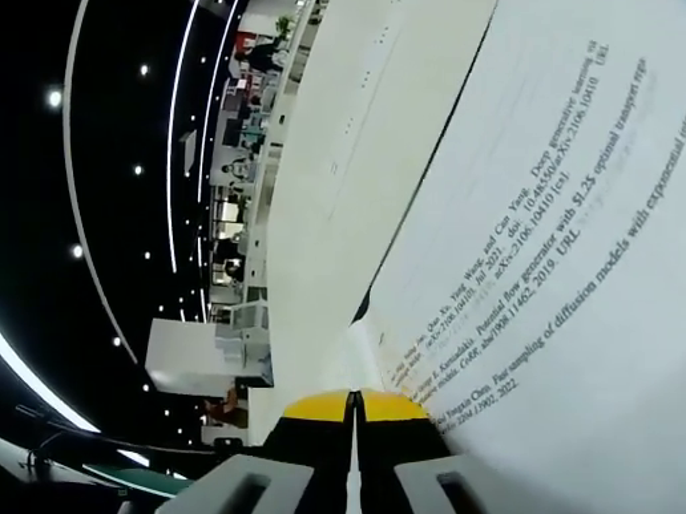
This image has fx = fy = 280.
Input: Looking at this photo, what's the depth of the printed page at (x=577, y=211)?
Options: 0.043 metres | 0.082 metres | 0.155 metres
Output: 0.043 metres
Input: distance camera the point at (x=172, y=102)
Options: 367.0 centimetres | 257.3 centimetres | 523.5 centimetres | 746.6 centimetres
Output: 367.0 centimetres
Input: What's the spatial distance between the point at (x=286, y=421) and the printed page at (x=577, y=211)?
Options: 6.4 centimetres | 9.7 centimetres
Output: 9.7 centimetres
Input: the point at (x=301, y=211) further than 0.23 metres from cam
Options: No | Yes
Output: Yes
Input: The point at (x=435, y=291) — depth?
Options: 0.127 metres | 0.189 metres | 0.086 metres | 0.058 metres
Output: 0.086 metres
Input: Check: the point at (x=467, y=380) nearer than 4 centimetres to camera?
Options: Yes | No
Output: No
